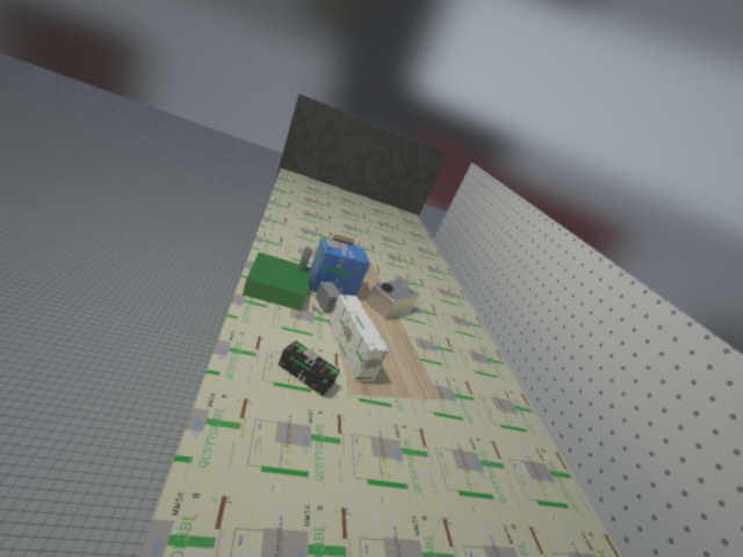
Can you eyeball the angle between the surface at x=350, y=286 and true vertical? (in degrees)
0
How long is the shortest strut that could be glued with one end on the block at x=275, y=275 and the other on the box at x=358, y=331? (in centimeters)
7.2
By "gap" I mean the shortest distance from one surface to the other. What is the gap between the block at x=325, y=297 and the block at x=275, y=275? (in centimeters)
3.0
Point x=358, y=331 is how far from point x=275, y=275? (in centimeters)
27.6
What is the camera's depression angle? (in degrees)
26
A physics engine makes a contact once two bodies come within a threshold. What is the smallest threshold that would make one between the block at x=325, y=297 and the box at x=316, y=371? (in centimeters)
19.5
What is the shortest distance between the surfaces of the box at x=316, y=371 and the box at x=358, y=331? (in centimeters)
5.3
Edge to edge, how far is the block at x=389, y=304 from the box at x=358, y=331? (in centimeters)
13.9
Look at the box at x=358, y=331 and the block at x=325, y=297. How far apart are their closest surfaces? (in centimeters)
4.1
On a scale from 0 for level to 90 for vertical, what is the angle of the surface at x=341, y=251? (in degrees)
2
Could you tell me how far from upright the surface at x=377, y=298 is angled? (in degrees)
1
